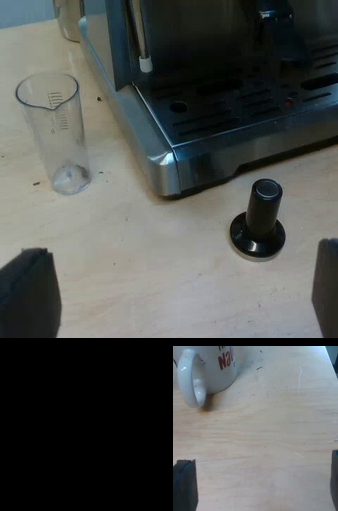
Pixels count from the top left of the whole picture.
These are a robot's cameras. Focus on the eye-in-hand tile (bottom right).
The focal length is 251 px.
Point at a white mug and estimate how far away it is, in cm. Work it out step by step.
Location: (200, 352)
Edge pixels: (174, 361), (233, 351)
Apparent span = √((233 − 174)² + (361 − 351)²) = 60 px
True span ≈ 7.7 cm
Depth = focal length × true span ÷ apparent span = 251 × 7.7 ÷ 60 = 32.2 cm
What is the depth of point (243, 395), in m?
0.36
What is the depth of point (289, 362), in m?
0.39
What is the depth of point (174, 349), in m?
0.29
